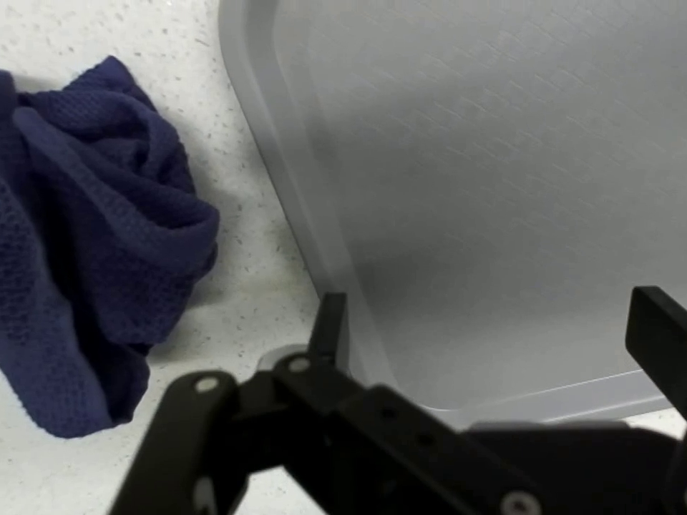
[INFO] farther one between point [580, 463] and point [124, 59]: Point [124, 59]
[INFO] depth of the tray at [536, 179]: 259 mm
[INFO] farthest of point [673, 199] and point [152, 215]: Point [673, 199]
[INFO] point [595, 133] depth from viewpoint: 246 mm
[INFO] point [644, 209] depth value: 261 mm
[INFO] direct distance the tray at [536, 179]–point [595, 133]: 35 mm
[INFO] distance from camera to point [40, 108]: 246 mm
